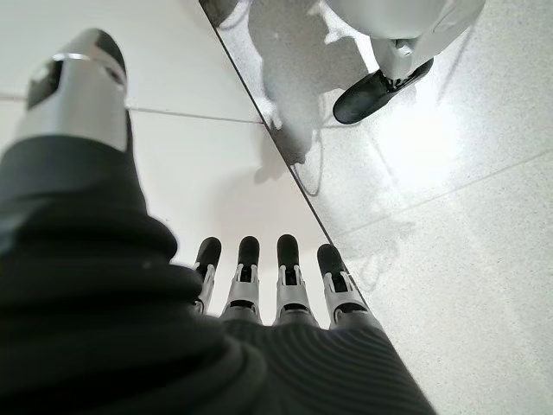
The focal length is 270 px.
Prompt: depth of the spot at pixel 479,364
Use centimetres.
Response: 60.5 cm

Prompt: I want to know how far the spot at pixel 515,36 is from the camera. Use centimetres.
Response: 47.6 cm

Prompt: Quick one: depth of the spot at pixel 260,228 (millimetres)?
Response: 337 mm

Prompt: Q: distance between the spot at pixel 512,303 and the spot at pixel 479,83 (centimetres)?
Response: 43.6 cm

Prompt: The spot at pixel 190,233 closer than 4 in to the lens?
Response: no

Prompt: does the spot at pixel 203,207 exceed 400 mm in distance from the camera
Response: no

